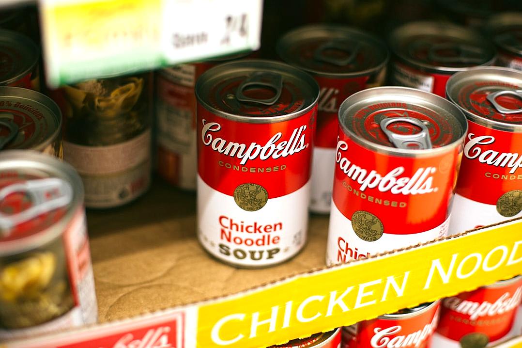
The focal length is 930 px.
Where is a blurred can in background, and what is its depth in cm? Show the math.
Pixel: (336, 83)
Opposite edges: (321, 212), (338, 26)
Span in pixels = sqrt((338 - 321)^2 + (212 - 26)^2) = 187 px
Physical span ≈ 11.3 cm
Distance = focal length * physical span / span in pixels = 930 * 11.3 / 187 = 56.2 cm
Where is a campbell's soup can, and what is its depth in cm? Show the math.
Pixel: (255, 160)
Opposite edges: (250, 266), (258, 61)
Span in pixels = sqrt((258 - 250)^2 + (266 - 61)^2) = 205 px
Physical span ≈ 11.3 cm
Distance = focal length * physical span / span in pixels = 930 * 11.3 / 205 = 51.3 cm
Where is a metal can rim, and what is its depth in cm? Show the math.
Pixel: (396, 150)
Opposite edges: (338, 116), (467, 129)
Span in pixels = sqrt((467 - 338)^2 + (129 - 116)^2) = 130 px
Physical span ≈ 6.6 cm
Distance = focal length * physical span / span in pixels = 930 * 6.6 / 130 = 47.2 cm
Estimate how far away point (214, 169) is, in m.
0.510
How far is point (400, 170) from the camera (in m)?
0.462
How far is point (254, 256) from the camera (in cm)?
53.6
